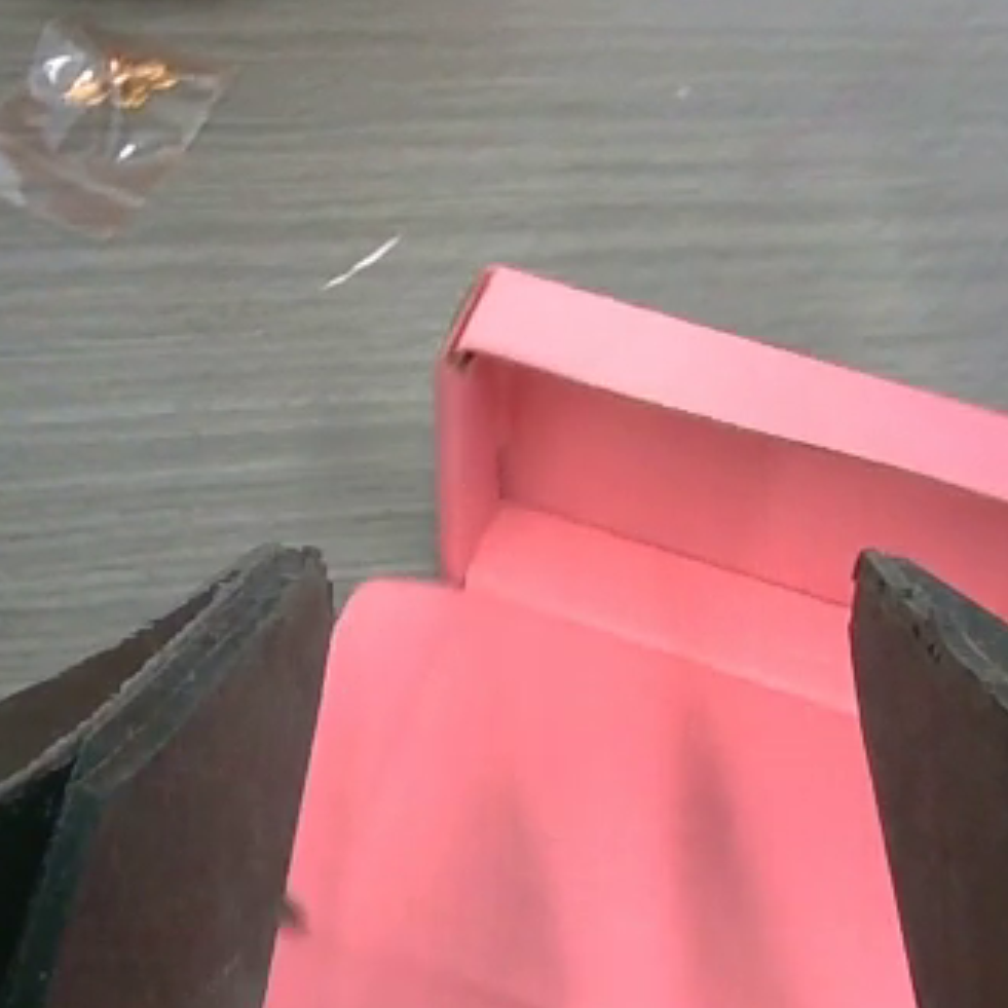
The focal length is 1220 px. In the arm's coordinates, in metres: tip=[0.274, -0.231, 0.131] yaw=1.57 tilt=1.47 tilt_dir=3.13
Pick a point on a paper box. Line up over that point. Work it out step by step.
Paper box: at (596, 898)
Going straight down, the gripper lands at: (547, 834)
Offset right in the image: about 0.010 m
Offset up in the image: about -0.012 m
Image right, in the arm's axes = (cos(yaw), sin(yaw)) = (cos(1.57), sin(1.57)) = (0.001, 1.000)
Image up, in the arm's axes = (-sin(yaw), cos(yaw)) = (-1.000, 0.001)
Move = offset right * image right + offset up * image up = 0.010 * (0.001, 1.000) + (-0.012) * (-1.000, 0.001) = (0.012, 0.010) m
Target = tip + move = (0.274, -0.231) + (0.012, 0.010) = (0.286, -0.221) m
Length of the move = sqrt(0.012^2 + 0.010^2) = 0.016 m
Lined up before moving (within 0.02 m)? 0.016 < 0.02, so yes
